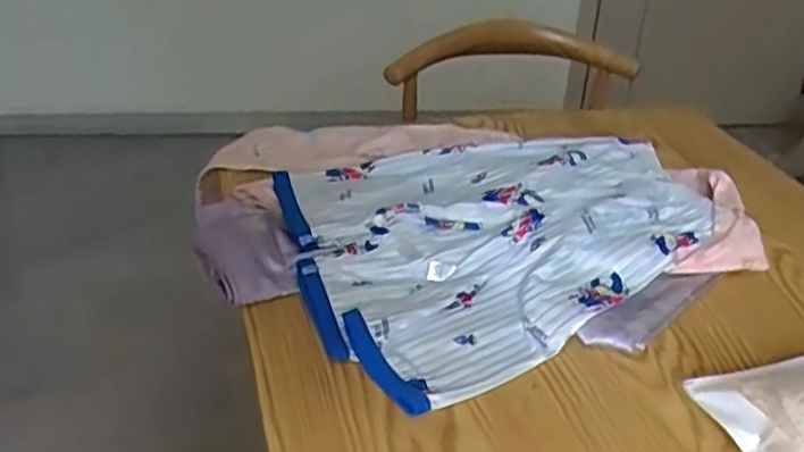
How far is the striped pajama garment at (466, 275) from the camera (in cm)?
68.3
